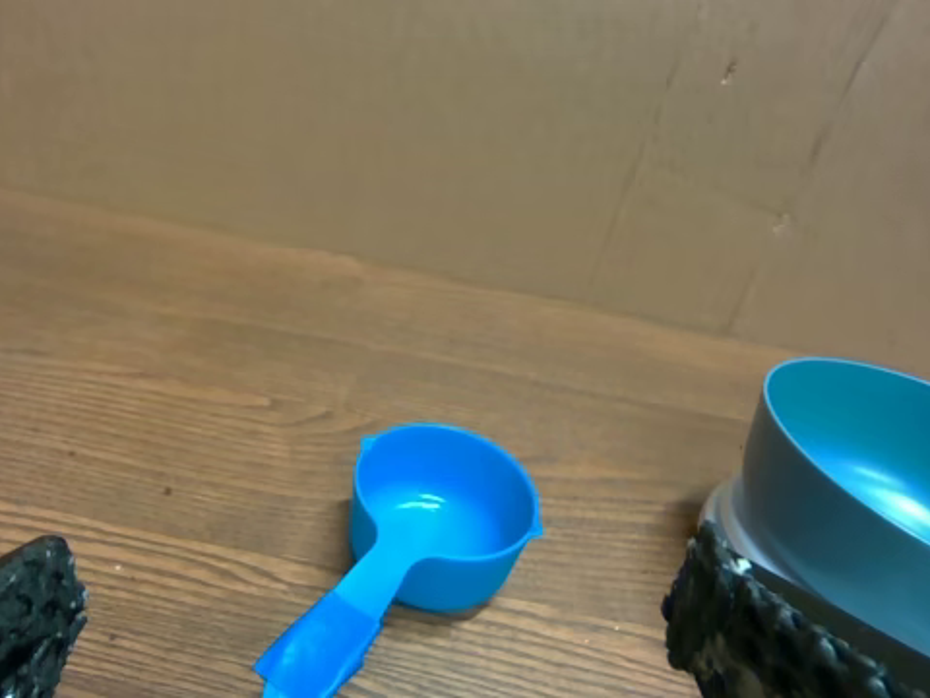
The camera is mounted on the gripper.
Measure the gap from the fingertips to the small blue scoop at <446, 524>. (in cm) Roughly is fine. Something like 24 centimeters.
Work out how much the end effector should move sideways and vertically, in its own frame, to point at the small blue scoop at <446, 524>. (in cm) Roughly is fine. Shift 3 centimeters right and 15 centimeters down.
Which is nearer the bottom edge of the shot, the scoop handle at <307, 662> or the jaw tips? The scoop handle at <307, 662> is nearer the bottom of the shot than the jaw tips.
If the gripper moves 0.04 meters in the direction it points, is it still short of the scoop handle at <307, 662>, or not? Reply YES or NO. YES
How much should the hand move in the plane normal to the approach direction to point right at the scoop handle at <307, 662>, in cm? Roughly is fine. The gripper should go 3 centimeters left and 11 centimeters down.
